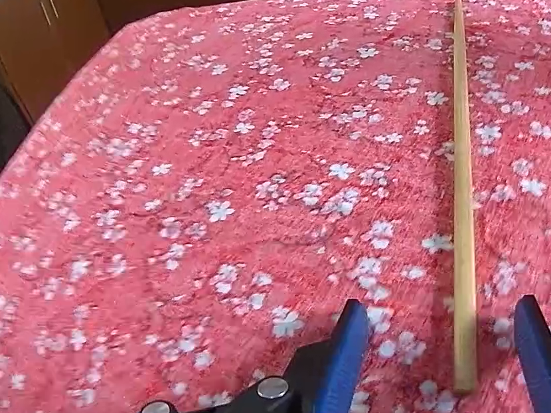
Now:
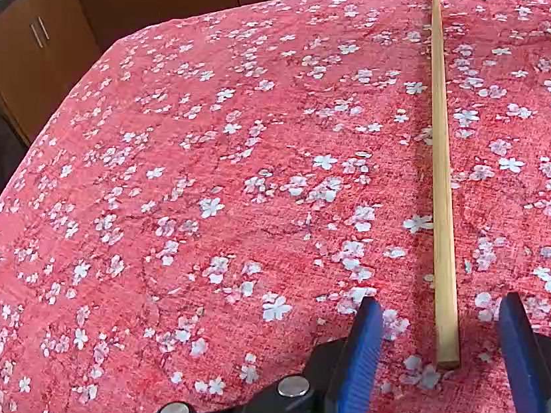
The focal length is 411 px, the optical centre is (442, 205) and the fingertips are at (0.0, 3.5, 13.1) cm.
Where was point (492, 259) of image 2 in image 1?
[513, 285]
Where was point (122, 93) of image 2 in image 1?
[130, 82]
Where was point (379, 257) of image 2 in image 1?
[396, 277]
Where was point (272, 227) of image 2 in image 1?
[285, 237]
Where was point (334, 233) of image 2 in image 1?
[350, 248]
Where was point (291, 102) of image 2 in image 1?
[307, 105]
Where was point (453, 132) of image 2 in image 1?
[475, 148]
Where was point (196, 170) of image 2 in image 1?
[205, 170]
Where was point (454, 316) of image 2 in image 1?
[472, 341]
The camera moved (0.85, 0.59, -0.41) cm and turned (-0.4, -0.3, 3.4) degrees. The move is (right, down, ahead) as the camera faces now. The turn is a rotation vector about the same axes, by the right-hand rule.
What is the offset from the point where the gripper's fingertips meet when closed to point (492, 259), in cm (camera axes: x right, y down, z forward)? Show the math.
Match in image 1: (513, 285)
Lens distortion: small
Without the rotation = (513, 285) rotated by (0.4, 0.3, -3.4) degrees = (520, 278)
Disparity in x = 520 - 492 = 28 px
Pixels from centre = 520 - 442 = 78 px
Depth = (focal length × move right - pixels from centre × move ahead) / disparity = (411 × 0.85 - 78 × (-0.41)) / 28 = (349.35 - (-31.98)) / 28 = 381.33 / 28 = 13.6 cm
Right of the camera = (x - centre x) × depth / focal length = (492 - 442) × 13.6 / 411 = 1.7 cm
Down from the camera = (y - centre y) × depth / focal length = (259 - 205) × 13.6 / 411 = 1.8 cm
Offset = (right, down, depth) - fingertips = (1.7, 1.8, 13.6) - (0.0, 3.5, 13.1) = (1.7, -1.7, 0.5) cm
Between the fingers? maybe
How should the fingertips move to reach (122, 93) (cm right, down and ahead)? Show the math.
Match in image 1: (130, 82)
Lens distortion: too large to triangulate
Depth ≈ 21.9 cm
Right of the camera ≈ -22.8 cm
Down from the camera ≈ -8.0 cm
Offset = (right, down, depth) - fingertips = (-22.8, -8.0, 21.9) - (0.0, 3.5, 13.1) = (-22.8, -11.5, 8.8) cm
Between the fingers? no
